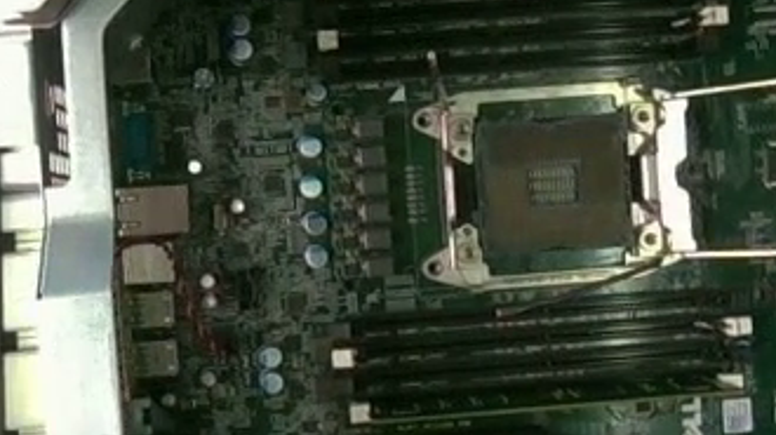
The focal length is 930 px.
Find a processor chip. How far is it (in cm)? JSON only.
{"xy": [553, 175], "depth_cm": 35.0}
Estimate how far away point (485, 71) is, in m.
0.35
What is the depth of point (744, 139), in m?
0.35
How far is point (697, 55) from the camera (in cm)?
34.8
